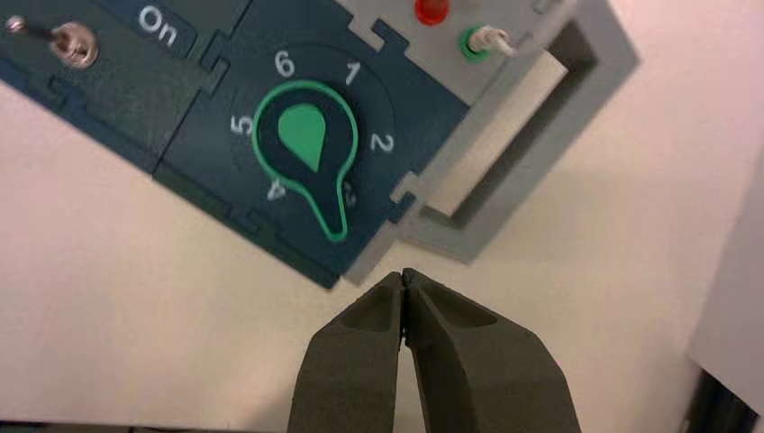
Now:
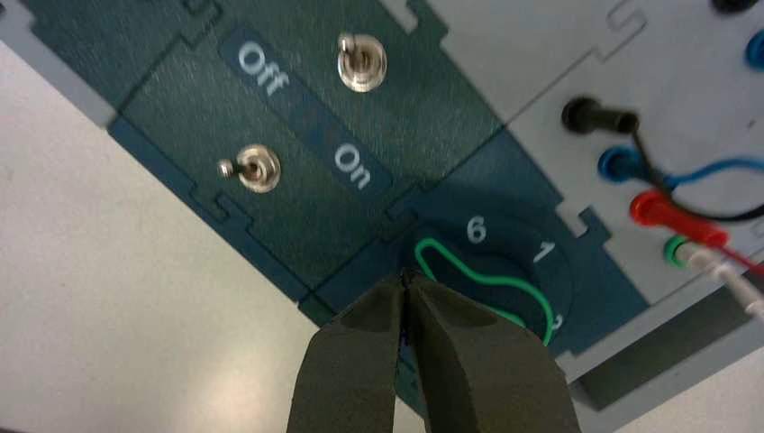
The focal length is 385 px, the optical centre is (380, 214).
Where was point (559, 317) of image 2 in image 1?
[388, 136]
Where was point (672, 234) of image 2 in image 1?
[461, 26]
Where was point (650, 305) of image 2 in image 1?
[470, 105]
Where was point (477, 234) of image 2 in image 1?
[286, 67]
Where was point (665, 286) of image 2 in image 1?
[477, 82]
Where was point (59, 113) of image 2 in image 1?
out of view
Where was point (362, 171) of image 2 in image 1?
[168, 29]
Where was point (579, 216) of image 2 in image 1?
[372, 29]
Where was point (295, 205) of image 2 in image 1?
[120, 75]
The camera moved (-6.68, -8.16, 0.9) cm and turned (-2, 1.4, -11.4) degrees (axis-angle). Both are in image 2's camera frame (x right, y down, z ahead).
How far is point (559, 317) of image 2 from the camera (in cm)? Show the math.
Same point in image 1: (388, 136)
Lens distortion: small
With the camera's turn undone = (388, 136) rotated by (2, -1.4, 11.4) degrees = (395, 124)
Shift in y = 124 - 317 = -193 px
Pixels from centre = 124 - 214 = -90 px
Depth = (focal length · move down - pixels from centre · move ahead) / shift = (385 · (-8.16) - (-90) · 0.9) / (-193) = (-3141.6 - (-81)) / (-193) = -3060.6 / (-193) = 15.9 cm
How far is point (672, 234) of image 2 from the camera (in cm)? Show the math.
Same point in image 1: (461, 26)
Lens distortion: small
With the camera's turn undone = (461, 26) rotated by (2, -1.4, 11.4) degrees = (490, 30)
Shift in y = 30 - 234 = -204 px
Pixels from centre = 30 - 214 = -184 px
Depth = (focal length · move down - pixels from centre · move ahead) / shift = (385 · (-8.16) - (-184) · 0.9) / (-204) = (-3141.6 - (-165.6)) / (-204) = -2976 / (-204) = 14.6 cm
